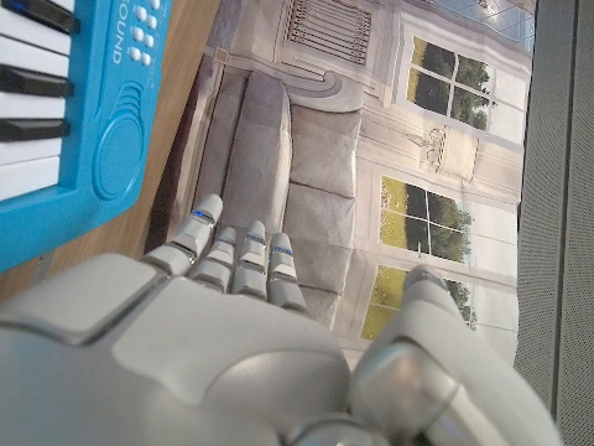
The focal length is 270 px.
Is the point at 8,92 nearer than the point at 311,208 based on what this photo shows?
Yes

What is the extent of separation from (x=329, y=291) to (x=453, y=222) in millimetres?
347

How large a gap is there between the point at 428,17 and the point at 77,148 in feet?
2.803

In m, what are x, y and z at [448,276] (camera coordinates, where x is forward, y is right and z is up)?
(0.613, 0.336, -0.111)

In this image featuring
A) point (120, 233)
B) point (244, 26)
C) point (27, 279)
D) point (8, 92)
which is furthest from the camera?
point (244, 26)

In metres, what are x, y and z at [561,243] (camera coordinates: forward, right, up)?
(1.201, 1.137, -0.082)

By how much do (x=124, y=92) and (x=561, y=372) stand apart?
1.576 meters

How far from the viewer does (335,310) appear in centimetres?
56.3

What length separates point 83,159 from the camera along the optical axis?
163 mm

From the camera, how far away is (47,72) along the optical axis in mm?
132

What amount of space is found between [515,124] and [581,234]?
0.762 metres

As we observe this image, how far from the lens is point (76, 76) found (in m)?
0.147

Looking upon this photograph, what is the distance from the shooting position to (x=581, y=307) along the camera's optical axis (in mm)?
1082

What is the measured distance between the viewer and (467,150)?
0.714 meters

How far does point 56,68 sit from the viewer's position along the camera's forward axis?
0.451 ft

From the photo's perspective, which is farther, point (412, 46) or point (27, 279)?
point (412, 46)

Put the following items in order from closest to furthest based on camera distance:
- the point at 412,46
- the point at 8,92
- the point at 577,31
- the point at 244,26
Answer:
the point at 8,92
the point at 244,26
the point at 412,46
the point at 577,31

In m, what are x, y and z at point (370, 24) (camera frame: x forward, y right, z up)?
(0.661, 0.173, 0.433)

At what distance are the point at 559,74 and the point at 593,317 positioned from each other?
1.087 meters

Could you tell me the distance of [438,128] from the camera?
2.271ft

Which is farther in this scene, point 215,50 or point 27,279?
point 215,50

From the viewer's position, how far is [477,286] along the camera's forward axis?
0.638 metres

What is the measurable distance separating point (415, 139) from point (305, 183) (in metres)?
0.314
